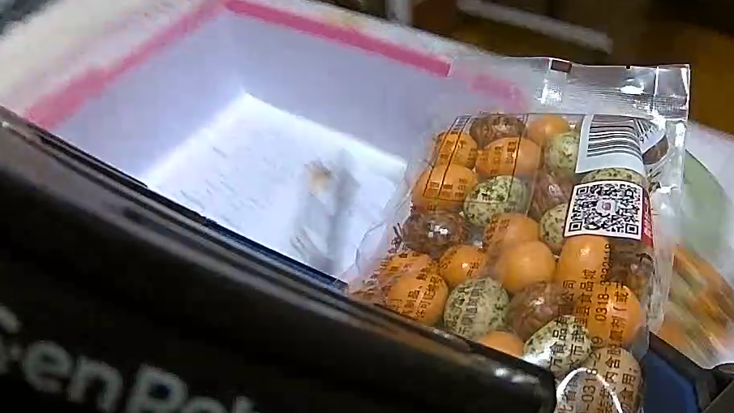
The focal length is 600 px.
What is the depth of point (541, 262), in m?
0.146
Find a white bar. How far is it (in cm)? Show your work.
Position in the image: (485, 10)
Edges: (457, 2), (612, 44)
Span in the image = √((612 - 457)² + (44 - 2)²) = 161 px
Real span ≈ 38.1 cm
Depth = focal length · real span / span in the image = 600 · 38.1 / 161 = 142.0 cm
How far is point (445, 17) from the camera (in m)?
1.395
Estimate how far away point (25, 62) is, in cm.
62.5
